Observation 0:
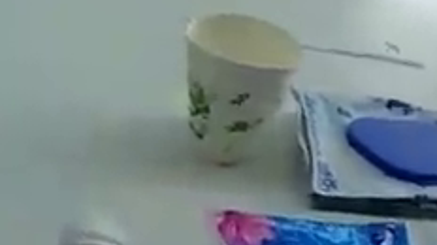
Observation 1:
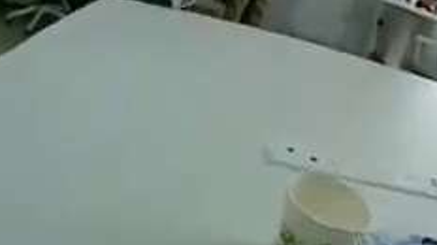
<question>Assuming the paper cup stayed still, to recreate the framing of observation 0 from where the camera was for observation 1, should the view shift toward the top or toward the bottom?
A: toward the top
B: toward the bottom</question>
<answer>B: toward the bottom</answer>
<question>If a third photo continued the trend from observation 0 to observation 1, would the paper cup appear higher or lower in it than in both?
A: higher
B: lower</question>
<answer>B: lower</answer>
